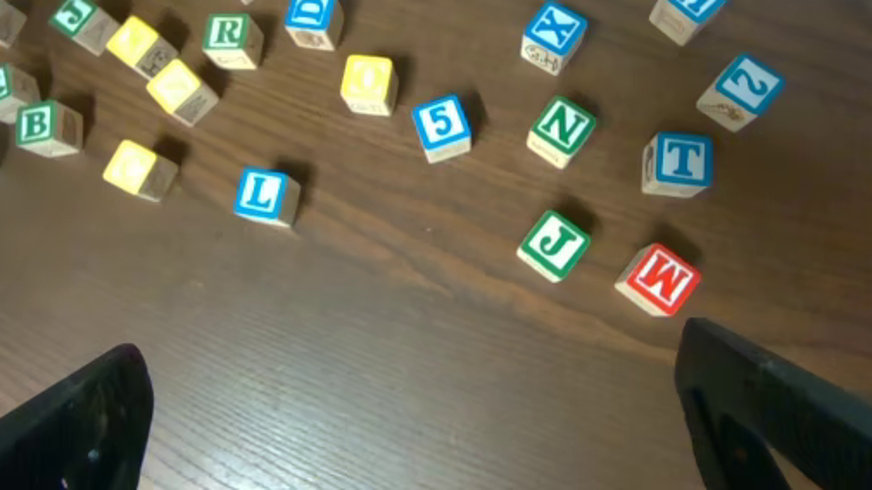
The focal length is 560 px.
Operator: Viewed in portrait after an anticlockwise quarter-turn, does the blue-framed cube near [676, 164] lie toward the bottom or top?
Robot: top
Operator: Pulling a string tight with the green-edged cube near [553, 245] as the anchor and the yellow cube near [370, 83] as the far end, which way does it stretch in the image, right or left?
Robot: left
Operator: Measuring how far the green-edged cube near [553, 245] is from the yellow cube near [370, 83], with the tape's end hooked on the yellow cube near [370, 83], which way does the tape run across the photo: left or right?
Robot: right
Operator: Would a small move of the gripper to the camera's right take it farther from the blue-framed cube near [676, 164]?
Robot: no
